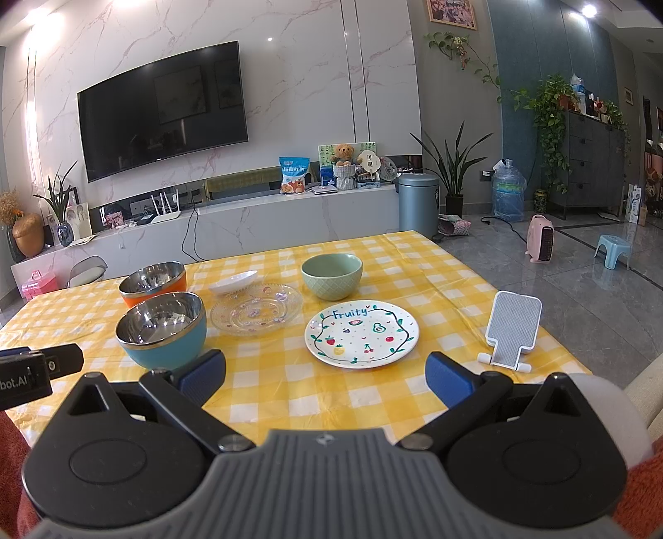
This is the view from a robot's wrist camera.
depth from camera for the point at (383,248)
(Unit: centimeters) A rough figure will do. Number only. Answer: 69
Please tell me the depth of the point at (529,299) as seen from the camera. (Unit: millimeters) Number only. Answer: 335
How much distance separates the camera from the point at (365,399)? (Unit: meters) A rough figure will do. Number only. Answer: 0.31
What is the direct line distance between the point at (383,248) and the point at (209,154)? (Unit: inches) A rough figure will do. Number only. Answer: 64
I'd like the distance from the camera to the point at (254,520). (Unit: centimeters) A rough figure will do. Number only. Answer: 4
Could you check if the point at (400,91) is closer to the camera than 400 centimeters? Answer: yep
